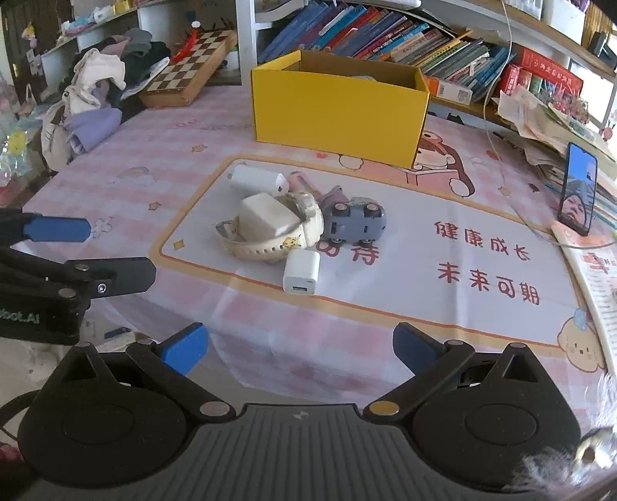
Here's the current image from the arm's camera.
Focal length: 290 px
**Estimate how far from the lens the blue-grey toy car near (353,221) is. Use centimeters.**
Roughly 25.7 cm.

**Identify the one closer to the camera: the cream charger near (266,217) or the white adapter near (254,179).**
The cream charger.

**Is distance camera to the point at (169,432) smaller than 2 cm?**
No.

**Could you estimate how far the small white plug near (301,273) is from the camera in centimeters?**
Roughly 22.7 cm.

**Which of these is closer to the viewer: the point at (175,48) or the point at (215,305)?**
The point at (215,305).

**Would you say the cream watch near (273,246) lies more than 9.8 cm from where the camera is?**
Yes.

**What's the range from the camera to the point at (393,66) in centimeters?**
Roughly 42.9 cm.

